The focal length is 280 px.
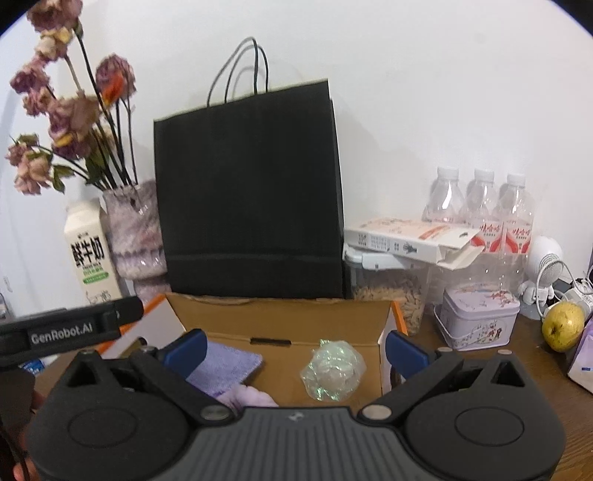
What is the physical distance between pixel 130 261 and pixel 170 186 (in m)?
0.138

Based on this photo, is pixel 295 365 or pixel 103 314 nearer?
pixel 103 314

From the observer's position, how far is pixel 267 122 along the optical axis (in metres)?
0.278

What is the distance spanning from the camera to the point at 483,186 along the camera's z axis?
32.9cm

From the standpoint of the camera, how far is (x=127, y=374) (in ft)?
0.235

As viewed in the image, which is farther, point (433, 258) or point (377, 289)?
point (377, 289)

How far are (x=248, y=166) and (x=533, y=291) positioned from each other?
0.475 meters

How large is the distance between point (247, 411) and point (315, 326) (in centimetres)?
29.8

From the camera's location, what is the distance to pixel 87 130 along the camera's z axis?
0.252m

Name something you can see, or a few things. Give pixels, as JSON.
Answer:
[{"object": "counter", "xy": [519, 355]}]

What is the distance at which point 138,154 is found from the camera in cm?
44.1

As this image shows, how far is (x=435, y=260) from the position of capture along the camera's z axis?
261 mm

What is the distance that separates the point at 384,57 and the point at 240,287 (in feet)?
1.311

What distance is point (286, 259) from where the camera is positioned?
332mm

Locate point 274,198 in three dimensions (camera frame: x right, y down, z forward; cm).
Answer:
(-2.6, -7.9, 30.8)

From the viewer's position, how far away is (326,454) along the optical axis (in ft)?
0.143

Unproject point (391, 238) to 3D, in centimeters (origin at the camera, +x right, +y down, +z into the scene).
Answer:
(10.5, -3.3, 29.8)

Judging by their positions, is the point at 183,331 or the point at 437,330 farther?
the point at 183,331
